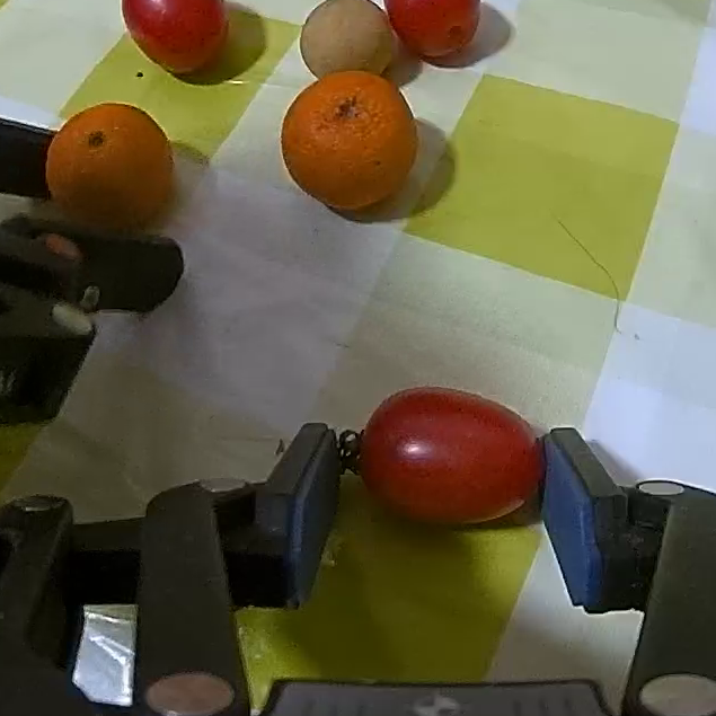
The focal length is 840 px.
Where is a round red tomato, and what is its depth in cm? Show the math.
Pixel: (436, 453)
Edges: (451, 389), (451, 523)
Span in pixels = 523 − 389 = 134 px
Actual span ≈ 2.3 cm
Distance = focal length × actual span / span in pixels = 840 × 2.3 / 134 = 14.4 cm
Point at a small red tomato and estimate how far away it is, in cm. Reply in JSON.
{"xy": [174, 6], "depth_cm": 21.7}
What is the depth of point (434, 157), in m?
0.215
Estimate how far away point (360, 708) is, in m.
0.056
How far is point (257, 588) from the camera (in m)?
0.097
